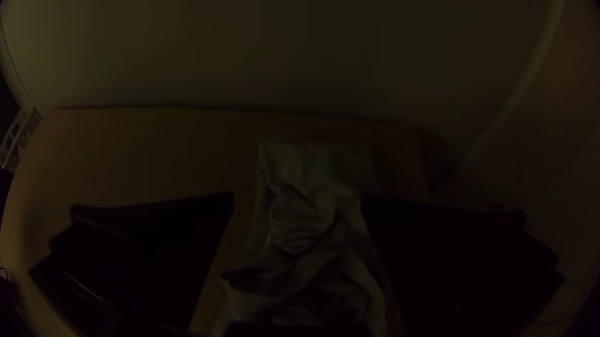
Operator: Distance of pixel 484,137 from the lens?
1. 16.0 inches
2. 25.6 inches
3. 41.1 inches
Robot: 1.
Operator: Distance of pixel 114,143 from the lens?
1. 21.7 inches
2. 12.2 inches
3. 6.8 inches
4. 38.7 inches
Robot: 2.
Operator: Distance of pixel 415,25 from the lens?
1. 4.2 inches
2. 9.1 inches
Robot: 2.
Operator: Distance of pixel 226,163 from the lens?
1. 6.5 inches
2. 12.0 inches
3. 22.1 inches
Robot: 2.
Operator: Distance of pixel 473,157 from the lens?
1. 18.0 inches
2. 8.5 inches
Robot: 1.
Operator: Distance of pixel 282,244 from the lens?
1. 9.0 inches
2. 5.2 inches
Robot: 1.
